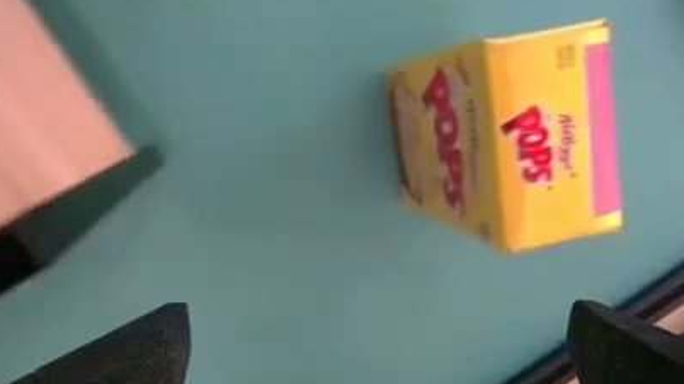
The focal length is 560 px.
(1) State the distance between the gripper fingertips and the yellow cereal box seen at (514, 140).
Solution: approximately 92 mm
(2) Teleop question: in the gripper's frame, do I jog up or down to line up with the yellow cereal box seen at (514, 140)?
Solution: up
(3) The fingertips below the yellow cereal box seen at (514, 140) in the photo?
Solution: yes
